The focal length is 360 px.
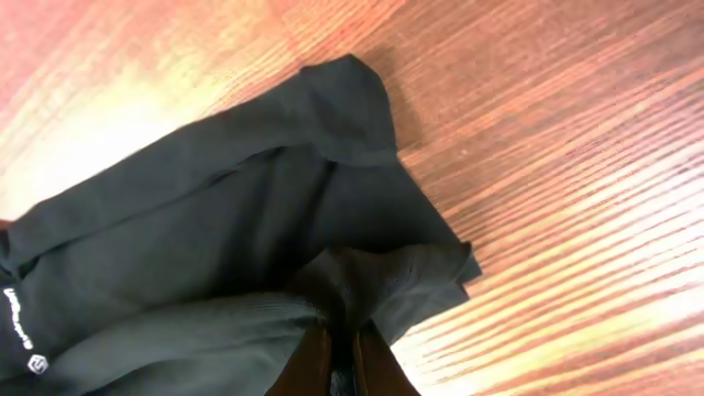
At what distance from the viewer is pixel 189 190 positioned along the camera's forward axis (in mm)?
268

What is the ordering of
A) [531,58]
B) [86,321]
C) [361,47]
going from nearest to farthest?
[531,58], [361,47], [86,321]

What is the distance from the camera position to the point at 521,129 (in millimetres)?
208

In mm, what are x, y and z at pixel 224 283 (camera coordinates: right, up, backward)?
(-95, -66, -274)

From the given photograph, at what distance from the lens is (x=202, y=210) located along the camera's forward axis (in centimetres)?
27.1

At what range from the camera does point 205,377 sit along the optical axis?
282 millimetres

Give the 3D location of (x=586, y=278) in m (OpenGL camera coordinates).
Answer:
(0.144, -0.049, -0.213)

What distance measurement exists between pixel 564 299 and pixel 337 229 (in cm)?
15.0

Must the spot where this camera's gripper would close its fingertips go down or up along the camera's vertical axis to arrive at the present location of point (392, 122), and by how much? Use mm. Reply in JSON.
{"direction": "up", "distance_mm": 81}

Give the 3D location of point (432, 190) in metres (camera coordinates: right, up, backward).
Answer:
(0.054, 0.004, -0.228)

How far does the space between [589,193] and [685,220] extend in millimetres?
50

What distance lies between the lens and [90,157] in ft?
0.969

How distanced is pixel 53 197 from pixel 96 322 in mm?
117

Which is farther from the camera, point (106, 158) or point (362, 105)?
point (106, 158)

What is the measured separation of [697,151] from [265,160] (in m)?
0.252

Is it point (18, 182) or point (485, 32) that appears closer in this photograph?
point (485, 32)

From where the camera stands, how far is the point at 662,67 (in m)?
0.186

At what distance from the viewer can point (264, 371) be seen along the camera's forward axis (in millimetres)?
265

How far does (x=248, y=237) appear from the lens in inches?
10.35

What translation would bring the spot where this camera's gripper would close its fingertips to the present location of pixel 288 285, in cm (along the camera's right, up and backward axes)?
(-4.2, -2.7, -15.5)

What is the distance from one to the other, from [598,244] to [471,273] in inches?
2.94

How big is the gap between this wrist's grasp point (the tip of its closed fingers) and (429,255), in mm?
126

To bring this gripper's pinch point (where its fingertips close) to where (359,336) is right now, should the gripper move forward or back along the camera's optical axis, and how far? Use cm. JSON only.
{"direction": "back", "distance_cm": 1.9}

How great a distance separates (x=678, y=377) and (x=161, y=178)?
1.200 feet

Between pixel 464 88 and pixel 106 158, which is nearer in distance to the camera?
pixel 464 88

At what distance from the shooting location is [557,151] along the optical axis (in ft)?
0.674

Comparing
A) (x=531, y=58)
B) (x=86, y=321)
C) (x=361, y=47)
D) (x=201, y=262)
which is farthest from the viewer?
(x=86, y=321)
